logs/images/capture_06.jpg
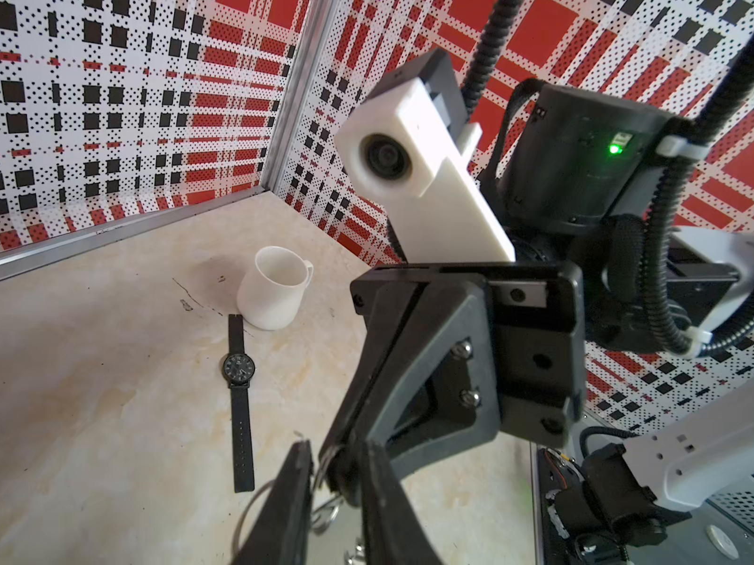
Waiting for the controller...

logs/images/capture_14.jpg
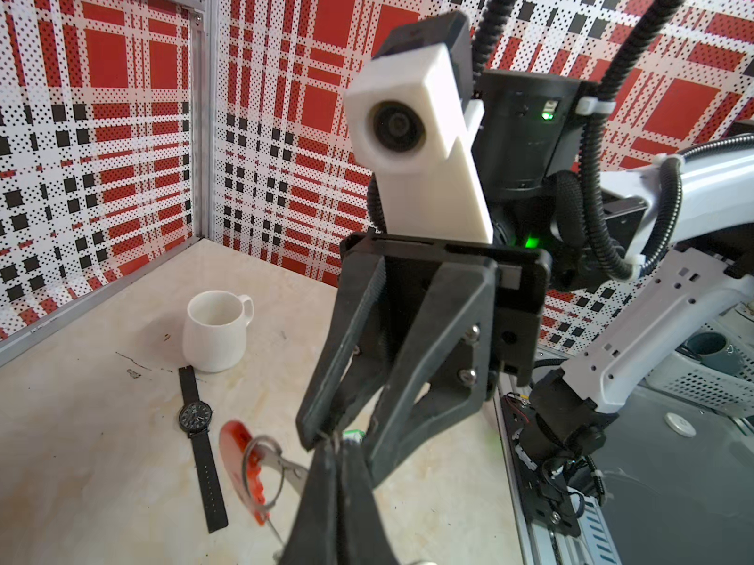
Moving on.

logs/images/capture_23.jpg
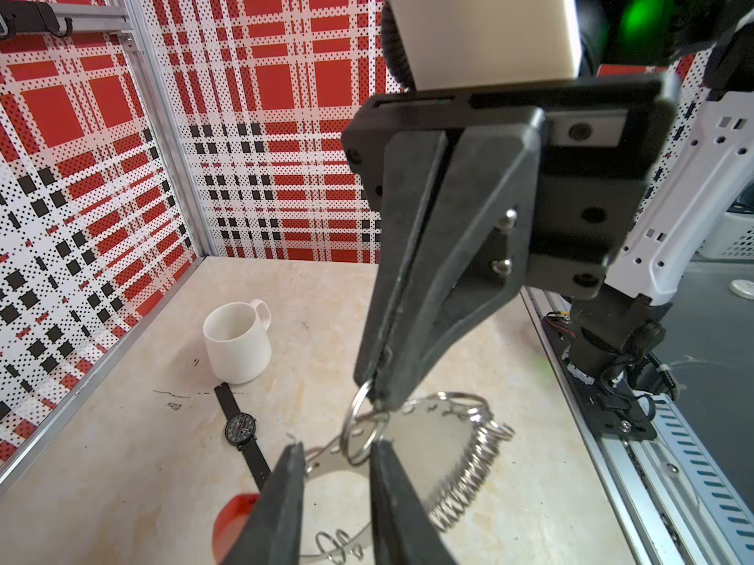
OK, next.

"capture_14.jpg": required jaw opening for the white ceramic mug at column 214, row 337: 3.6 inches
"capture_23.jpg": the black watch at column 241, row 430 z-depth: 16.8 inches
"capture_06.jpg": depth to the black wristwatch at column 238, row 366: 16.1 inches
